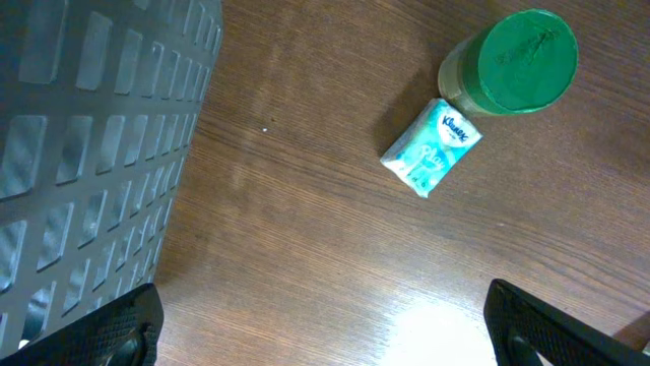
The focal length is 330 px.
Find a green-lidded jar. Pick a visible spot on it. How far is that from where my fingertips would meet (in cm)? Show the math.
Where the fingertips would meet: pixel (322, 300), depth: about 9.5 cm
Green-lidded jar: pixel (506, 74), depth: about 21.6 cm
Forward = object depth - fingertip depth = 21.6 - 9.5 = 12.1 cm
Right of the fingertips: about 12.0 cm
Down from the fingertips: about -10.6 cm
Straight-line distance = sqrt(forward^2 + right^2 + down^2) = sqrt(12.1^2 + 12.0^2 + (-10.6)^2) = 20.1 cm
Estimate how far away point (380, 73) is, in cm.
30.0
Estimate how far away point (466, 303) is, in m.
0.340
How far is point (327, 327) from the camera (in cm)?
34.6
